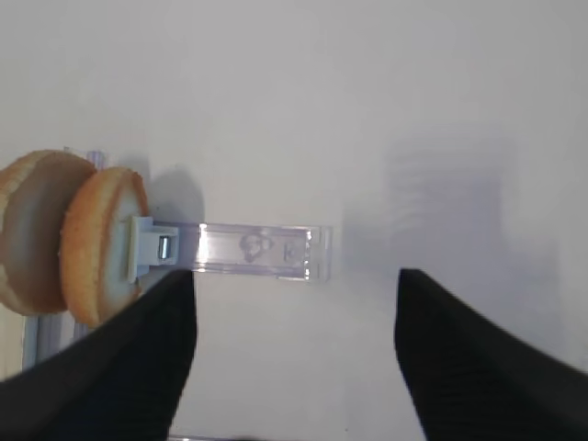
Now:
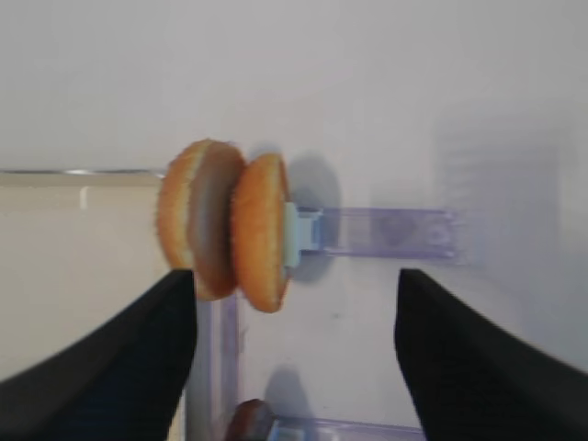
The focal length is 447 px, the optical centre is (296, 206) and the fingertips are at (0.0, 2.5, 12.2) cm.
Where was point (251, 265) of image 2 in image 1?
[71, 281]
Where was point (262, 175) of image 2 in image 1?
[94, 189]
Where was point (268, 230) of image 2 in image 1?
[91, 245]
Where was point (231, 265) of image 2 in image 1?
[58, 280]
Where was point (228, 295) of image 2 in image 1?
[62, 310]
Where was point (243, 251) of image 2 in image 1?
[65, 266]
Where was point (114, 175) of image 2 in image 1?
out of view
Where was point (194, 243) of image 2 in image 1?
[6, 257]
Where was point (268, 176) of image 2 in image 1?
[100, 191]
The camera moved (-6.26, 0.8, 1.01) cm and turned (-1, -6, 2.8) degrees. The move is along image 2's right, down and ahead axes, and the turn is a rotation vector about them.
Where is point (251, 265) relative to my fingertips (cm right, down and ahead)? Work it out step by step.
In image 1: (71, 281)
Lens distortion: small
Without the rotation = (71, 281) rotated by (1, 6, -2.8) degrees = (131, 279)
Parallax in x = 131 − 251 = -120 px
Pixels from centre = 131 − 296 = -165 px
Depth = (focal length × move right − pixels from centre × move ahead) ÷ parallax = (447 × (-6.26) − (-165) × 1.01) ÷ (-120) = (-2798.22 − (-166.65)) ÷ (-120) = -2631.57 ÷ (-120) = 21.9 cm
Right of the camera = (x − centre x) × depth ÷ focal length = (251 − 296) × 21.9 ÷ 447 = -2.2 cm
Down from the camera = (y − centre y) × depth ÷ focal length = (265 − 206) × 21.9 ÷ 447 = 2.9 cm
From the fingertips = (right, down, depth) − fingertips = (-2.2, 2.9, 21.9) − (0.0, 2.5, 12.2) = (-2.2, 0.4, 9.7) cm
Between the fingers? no
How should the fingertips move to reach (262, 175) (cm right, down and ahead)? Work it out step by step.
In image 1: (94, 189)
Lens distortion: small
Without the rotation = (94, 189) rotated by (1, 6, -2.8) degrees = (147, 190)
Parallax in x = 147 − 262 = -115 px
Pixels from centre = 147 − 296 = -149 px
Depth = (focal length × move right − pixels from centre × move ahead) ÷ parallax = (447 × (-6.26) − (-149) × 1.01) ÷ (-115) = (-2798.22 − (-150.49)) ÷ (-115) = -2647.73 ÷ (-115) = 23.0 cm
Right of the camera = (x − centre x) × depth ÷ focal length = (262 − 296) × 23.0 ÷ 447 = -1.7 cm
Down from the camera = (y − centre y) × depth ÷ focal length = (175 − 206) × 23.0 ÷ 447 = -1.6 cm
From the fingertips = (right, down, depth) − fingertips = (-1.7, -1.6, 23.0) − (0.0, 2.5, 12.2) = (-1.7, -4.1, 10.8) cm
Between the fingers? no
